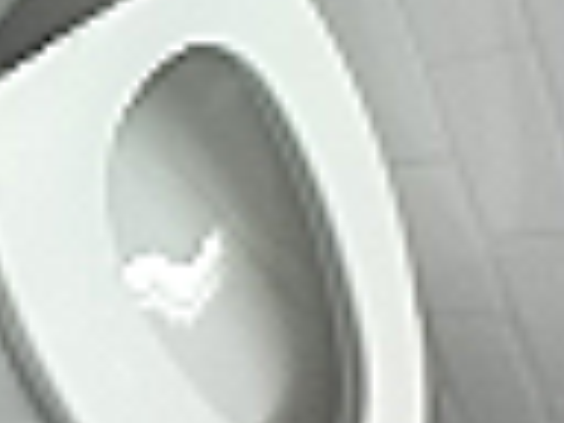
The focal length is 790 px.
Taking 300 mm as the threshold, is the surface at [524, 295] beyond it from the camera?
yep
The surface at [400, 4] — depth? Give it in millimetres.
627
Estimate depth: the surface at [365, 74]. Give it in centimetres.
66.6
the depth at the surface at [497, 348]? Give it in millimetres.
738
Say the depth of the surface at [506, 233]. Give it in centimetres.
68.2
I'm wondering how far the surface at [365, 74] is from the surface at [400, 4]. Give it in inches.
2.6
